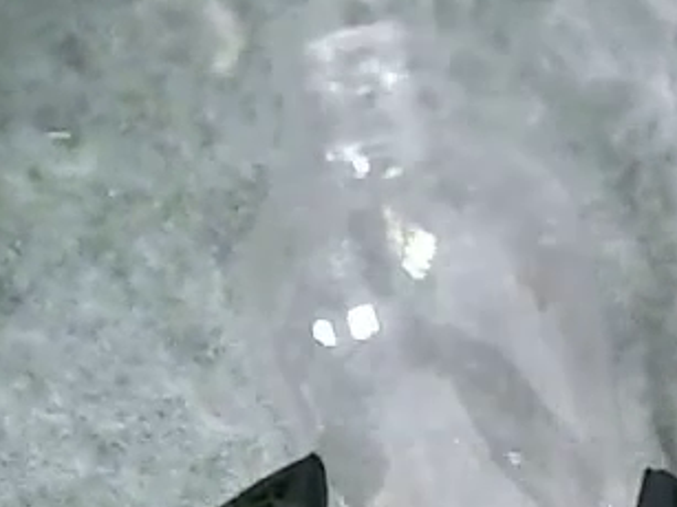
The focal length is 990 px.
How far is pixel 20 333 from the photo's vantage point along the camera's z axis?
6.76 inches

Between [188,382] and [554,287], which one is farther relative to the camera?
[188,382]

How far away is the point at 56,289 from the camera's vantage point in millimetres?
165

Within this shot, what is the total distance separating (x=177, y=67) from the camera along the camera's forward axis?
0.139 m

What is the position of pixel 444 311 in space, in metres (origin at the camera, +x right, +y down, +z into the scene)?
(0.015, 0.008, 0.142)

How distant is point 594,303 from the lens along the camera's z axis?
0.483 feet

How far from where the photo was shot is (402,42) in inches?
5.18

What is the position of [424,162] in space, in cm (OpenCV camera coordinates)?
(1.2, -1.3, 13.7)

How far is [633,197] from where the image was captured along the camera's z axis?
0.454ft

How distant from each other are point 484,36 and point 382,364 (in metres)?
0.050

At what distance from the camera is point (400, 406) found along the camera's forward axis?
15.1 cm

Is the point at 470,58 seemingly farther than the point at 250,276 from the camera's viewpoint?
No

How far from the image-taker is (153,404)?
17.6 centimetres

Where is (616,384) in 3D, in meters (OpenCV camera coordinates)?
(0.044, 0.021, 0.153)

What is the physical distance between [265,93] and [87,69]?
0.024 m

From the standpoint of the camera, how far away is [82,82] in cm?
14.3

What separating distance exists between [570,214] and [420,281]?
24 mm

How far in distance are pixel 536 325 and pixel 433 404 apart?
2.1 centimetres

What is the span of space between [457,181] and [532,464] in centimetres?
4.8

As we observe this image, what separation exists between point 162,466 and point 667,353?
9.3 cm

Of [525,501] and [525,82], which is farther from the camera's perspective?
[525,501]
